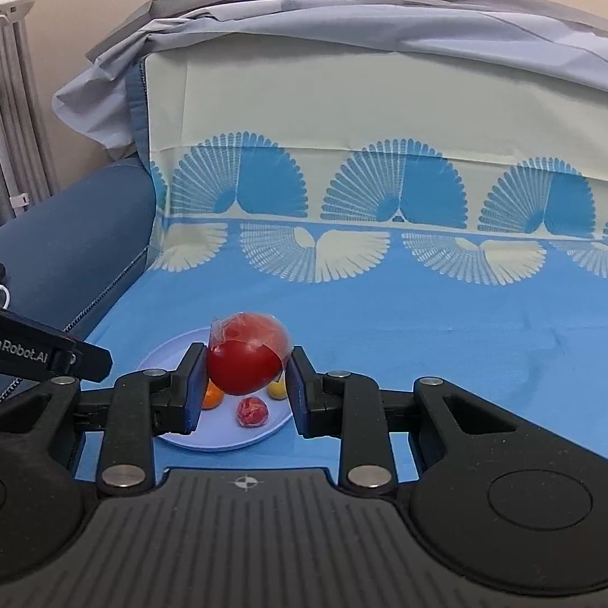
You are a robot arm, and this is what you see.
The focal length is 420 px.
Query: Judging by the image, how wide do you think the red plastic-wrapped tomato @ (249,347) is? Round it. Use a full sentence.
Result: For the red plastic-wrapped tomato @ (249,347), the width is 3 cm.
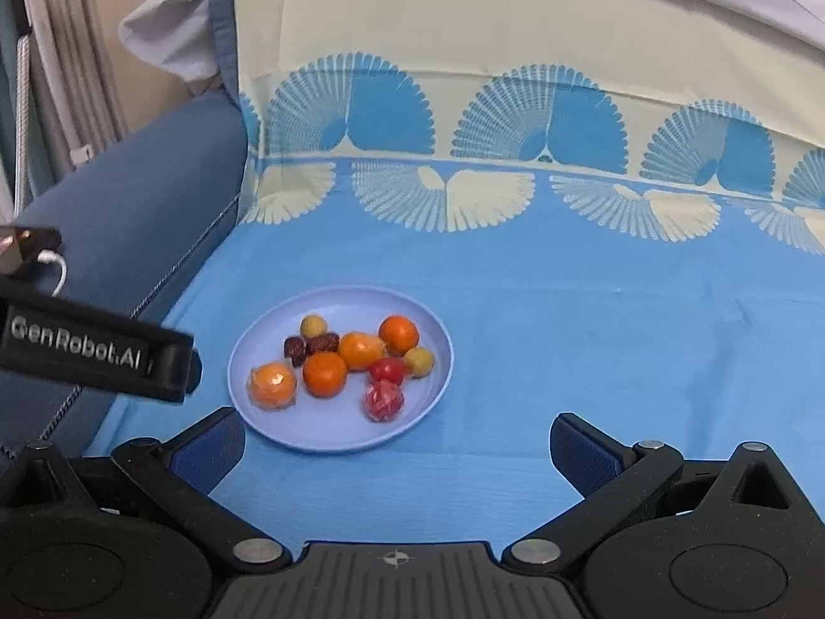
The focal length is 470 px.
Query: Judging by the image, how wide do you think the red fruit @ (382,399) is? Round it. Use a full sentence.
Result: For the red fruit @ (382,399), the width is 3 cm.
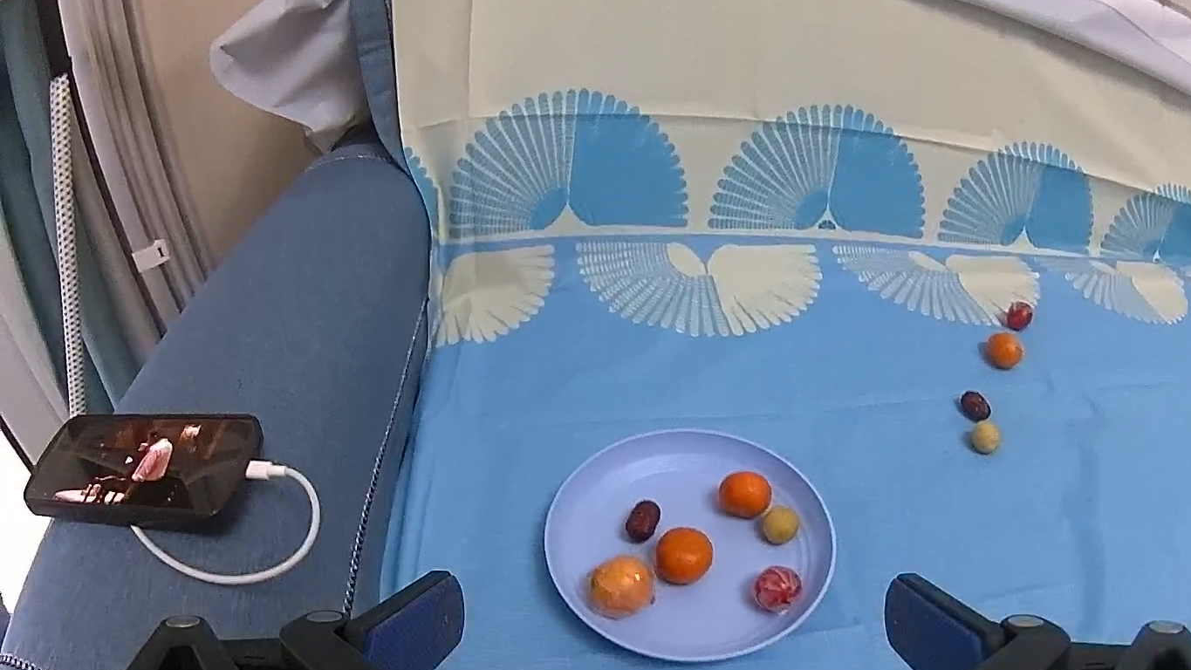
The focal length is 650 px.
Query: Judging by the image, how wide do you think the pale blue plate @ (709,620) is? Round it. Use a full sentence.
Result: For the pale blue plate @ (709,620), the width is 20 cm.
